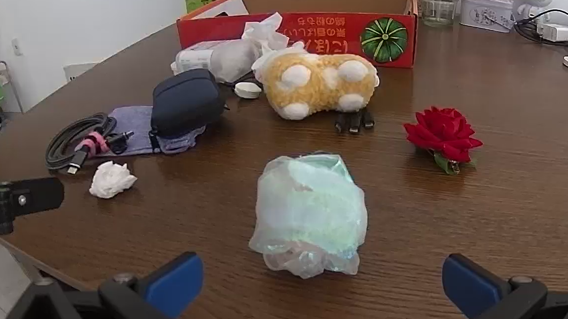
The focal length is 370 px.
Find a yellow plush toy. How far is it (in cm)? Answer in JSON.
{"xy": [302, 82], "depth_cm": 31.5}
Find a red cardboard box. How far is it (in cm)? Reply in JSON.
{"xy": [370, 22], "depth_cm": 42.3}
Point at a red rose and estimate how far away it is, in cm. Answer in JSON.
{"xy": [445, 131], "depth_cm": 26.5}
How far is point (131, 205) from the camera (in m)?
0.256
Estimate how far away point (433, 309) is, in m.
0.178
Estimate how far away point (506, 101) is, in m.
0.375
